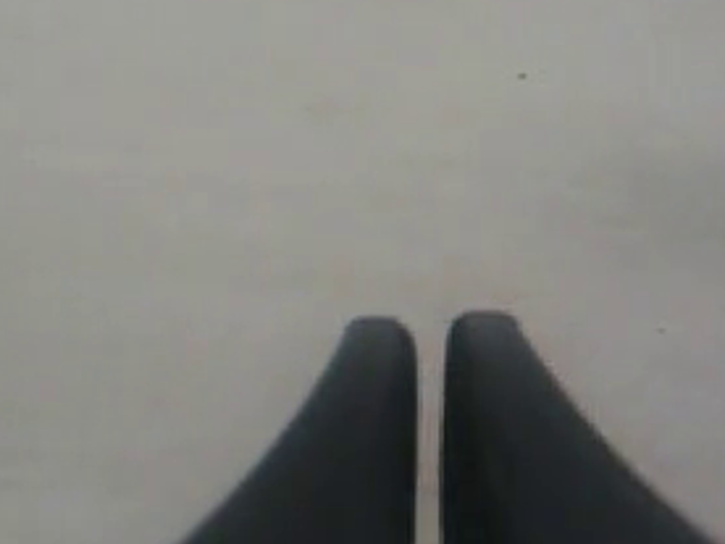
depth offset point (355, 30) relative to point (140, 172): 89 mm
point-to-point distance point (185, 22)–point (140, 172): 120 mm
point (90, 243) observed depth: 449 mm
point (185, 164) depth value: 487 mm
point (3, 201) or point (101, 38) farther away: Point (101, 38)
